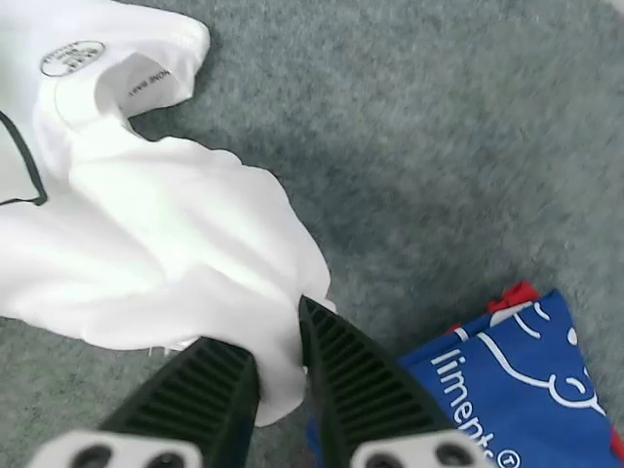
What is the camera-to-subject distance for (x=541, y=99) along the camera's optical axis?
316mm

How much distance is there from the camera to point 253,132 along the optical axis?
0.896 ft

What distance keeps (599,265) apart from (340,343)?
12.15 inches

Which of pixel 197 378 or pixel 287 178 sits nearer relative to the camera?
pixel 197 378

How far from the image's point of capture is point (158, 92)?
8.87 inches

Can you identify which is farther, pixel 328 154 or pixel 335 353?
pixel 328 154

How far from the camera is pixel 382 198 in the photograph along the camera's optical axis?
11.59 inches

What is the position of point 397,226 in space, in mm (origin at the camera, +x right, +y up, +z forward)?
(51, 5, 298)

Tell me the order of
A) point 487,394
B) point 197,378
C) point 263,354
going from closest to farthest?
point 197,378, point 263,354, point 487,394

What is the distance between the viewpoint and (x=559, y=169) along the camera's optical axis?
1.060 ft

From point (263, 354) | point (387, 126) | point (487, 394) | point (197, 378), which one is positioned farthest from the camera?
point (387, 126)

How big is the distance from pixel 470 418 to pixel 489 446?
0.075ft

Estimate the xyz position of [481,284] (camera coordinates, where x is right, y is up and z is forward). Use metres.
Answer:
(0.114, -0.035, 0.315)

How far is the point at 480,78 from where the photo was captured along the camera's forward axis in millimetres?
305

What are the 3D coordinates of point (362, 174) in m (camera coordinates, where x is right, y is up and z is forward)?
(0.027, 0.040, 0.290)

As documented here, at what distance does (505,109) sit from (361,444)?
29.0 centimetres

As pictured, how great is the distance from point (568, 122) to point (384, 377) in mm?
302

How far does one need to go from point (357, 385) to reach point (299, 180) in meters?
0.201

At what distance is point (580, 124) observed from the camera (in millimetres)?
325

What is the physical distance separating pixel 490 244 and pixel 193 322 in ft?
0.834

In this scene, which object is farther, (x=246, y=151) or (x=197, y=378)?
(x=246, y=151)

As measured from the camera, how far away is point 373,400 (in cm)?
9.0

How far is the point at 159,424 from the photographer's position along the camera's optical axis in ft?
0.266
